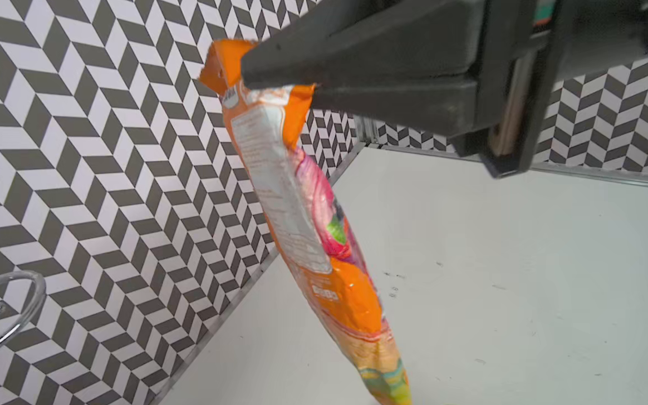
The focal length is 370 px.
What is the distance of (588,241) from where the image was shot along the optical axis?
489 millimetres

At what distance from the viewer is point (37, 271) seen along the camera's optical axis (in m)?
0.335

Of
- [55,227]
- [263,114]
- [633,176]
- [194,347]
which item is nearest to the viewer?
[263,114]

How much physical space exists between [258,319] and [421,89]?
43.0 centimetres

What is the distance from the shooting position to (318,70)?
0.131m

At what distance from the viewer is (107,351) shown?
40.1 cm

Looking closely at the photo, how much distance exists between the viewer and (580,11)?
0.397 feet

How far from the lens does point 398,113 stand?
0.458 ft

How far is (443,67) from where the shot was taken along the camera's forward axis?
124 millimetres

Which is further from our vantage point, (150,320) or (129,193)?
(150,320)

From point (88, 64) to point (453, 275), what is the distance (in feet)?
1.525

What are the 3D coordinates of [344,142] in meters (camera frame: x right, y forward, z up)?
(0.039, 0.733, 0.107)

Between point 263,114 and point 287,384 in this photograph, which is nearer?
point 263,114

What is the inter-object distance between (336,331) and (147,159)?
328 mm

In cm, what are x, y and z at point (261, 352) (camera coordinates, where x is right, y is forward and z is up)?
(-8.0, 46.0, -17.8)

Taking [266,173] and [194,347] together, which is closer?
[266,173]

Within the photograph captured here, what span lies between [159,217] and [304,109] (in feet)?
1.168

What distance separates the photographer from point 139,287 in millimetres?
427

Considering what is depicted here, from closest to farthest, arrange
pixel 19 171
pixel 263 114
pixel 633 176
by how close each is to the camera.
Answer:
pixel 263 114, pixel 19 171, pixel 633 176

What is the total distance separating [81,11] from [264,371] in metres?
0.403

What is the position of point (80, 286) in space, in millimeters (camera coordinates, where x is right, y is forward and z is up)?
(-257, 371, -83)

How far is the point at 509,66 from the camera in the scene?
4.98 inches

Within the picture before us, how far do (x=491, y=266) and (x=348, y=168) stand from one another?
300 mm
